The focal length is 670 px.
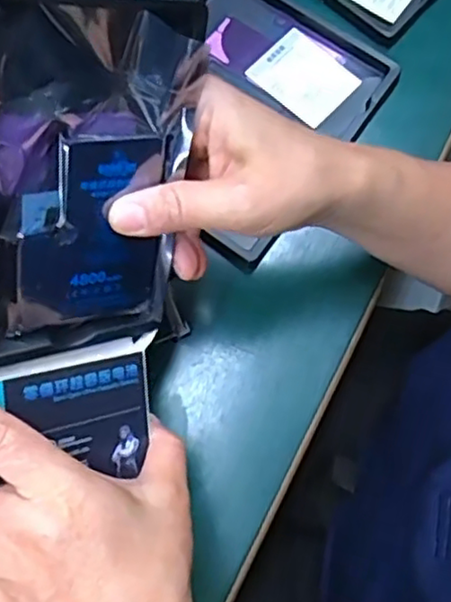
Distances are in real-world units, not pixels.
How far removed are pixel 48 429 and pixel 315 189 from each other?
16.3cm

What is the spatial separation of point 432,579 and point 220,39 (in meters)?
0.382

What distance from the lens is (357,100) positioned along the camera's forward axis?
1.553ft

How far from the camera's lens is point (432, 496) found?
0.286 meters

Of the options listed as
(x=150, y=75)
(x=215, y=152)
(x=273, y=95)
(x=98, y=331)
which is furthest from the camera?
(x=273, y=95)

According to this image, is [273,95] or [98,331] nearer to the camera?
[98,331]

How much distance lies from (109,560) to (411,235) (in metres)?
0.214

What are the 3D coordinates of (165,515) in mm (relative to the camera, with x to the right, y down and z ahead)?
(-26, 93, 303)

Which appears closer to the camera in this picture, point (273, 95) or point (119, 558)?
point (119, 558)

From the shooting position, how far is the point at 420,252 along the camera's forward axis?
0.362 meters

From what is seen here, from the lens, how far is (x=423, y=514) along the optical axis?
29.0 centimetres

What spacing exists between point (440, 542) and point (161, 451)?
0.134 m

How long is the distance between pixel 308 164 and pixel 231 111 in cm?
4.1

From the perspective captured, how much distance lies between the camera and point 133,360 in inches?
13.04

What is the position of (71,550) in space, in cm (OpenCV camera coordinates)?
(-6.0, 9.7, 27.3)

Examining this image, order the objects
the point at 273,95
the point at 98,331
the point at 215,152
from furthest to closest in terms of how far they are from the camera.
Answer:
the point at 273,95 > the point at 98,331 > the point at 215,152

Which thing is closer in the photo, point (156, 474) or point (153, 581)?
point (153, 581)

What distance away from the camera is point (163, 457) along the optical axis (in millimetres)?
328

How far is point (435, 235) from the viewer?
35.4 centimetres

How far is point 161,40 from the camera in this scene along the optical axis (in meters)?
0.249

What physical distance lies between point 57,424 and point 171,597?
9.0 centimetres

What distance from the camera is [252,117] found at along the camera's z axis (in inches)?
11.39

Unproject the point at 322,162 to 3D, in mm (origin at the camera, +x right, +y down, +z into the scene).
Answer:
(45, -64, 297)
